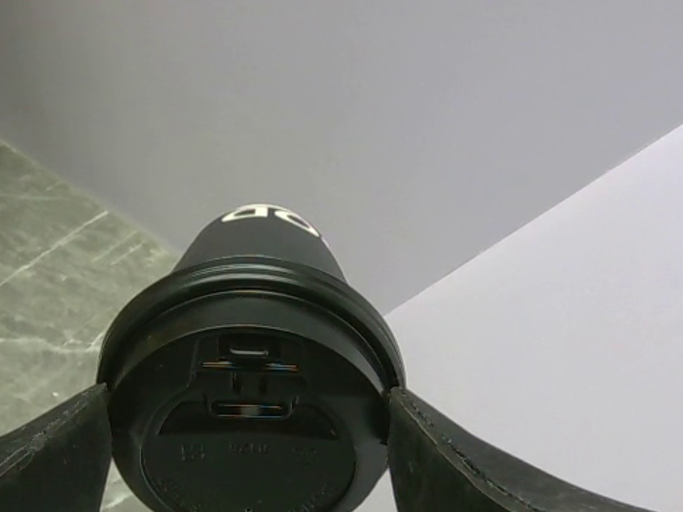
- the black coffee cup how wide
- approx. 85 mm
